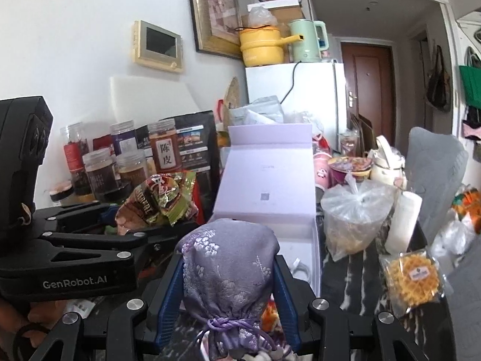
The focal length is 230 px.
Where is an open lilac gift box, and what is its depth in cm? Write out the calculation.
Location: (266, 187)
Edge pixels: (213, 214), (316, 207)
Span in pixels = sqrt((316 - 213)^2 + (214 - 207)^2) = 103 px
Real span: about 22.3 cm
Depth = focal length * real span / span in pixels = 230 * 22.3 / 103 = 49.8 cm
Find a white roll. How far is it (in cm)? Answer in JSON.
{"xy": [405, 221], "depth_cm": 33.0}
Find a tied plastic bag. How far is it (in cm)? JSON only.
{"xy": [355, 221], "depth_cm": 35.8}
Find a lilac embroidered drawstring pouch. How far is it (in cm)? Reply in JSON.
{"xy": [229, 265], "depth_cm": 10.0}
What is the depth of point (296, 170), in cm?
51.6
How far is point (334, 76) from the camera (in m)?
0.893
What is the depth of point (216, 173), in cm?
57.3
